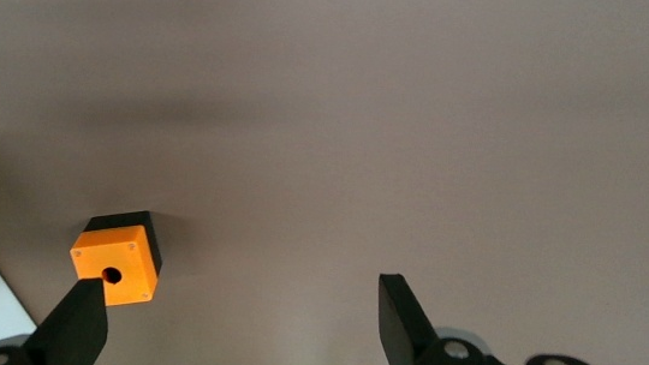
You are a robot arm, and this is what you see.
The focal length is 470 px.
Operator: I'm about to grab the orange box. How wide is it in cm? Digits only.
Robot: 9.2
